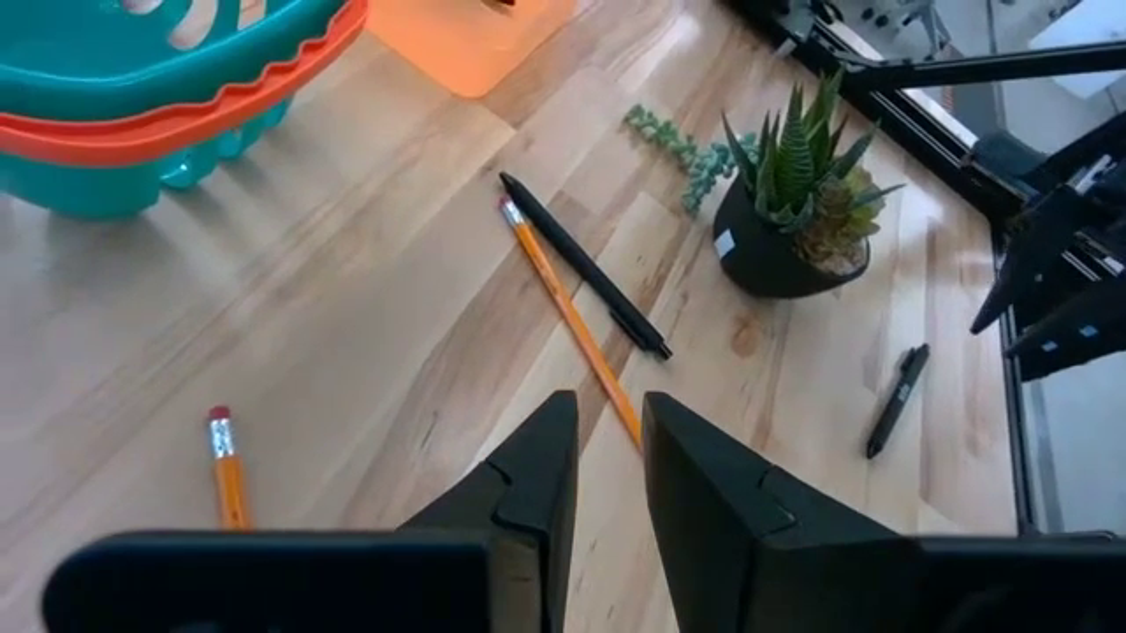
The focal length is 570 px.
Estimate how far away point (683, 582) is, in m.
0.080
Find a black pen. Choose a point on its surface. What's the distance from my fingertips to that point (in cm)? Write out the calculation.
Where the fingertips would meet: at (619, 421), depth ≈ 11.0 cm
Black pen: at (627, 315), depth ≈ 33.3 cm
Forward = object depth − fingertip depth = 33.3 − 11.0 = 22.3 cm
Right of the fingertips ≈ 2.5 cm
Down from the fingertips ≈ -2.3 cm
Straight-line distance = √(forward² + right² + down²) = √(22.3² + 2.5² + (-2.3)²) = 22.6 cm
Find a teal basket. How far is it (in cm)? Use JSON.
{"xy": [95, 62], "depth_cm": 27.6}
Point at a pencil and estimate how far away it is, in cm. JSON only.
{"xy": [514, 217], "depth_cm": 33.4}
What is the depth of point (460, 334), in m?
0.286
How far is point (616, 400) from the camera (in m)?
0.305
